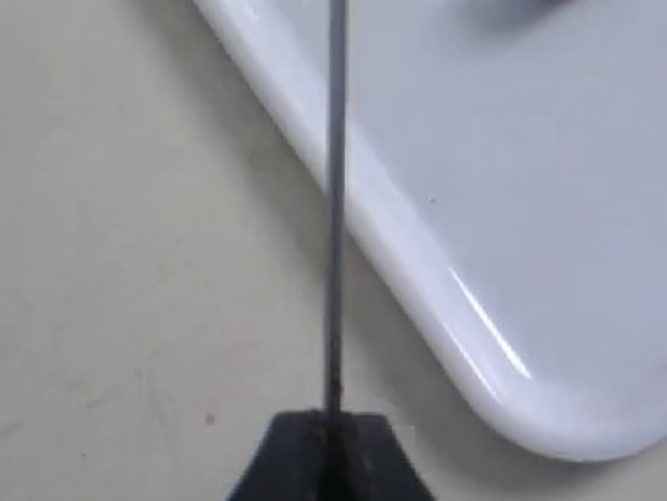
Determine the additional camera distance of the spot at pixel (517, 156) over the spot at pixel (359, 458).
From the camera, the spot at pixel (517, 156) is more distant than the spot at pixel (359, 458) by 5.3 in.

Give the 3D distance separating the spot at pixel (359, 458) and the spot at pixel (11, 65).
The 3D distance between the spot at pixel (359, 458) and the spot at pixel (11, 65) comes to 8.2 in.

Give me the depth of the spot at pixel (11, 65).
The distance between the lens and the spot at pixel (11, 65) is 10.3 in.

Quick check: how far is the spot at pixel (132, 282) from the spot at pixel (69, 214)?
The actual distance between the spot at pixel (132, 282) and the spot at pixel (69, 214) is close to 1.1 in.

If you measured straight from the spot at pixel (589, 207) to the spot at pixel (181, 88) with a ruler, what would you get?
From the spot at pixel (589, 207) to the spot at pixel (181, 88) it is 4.8 in.

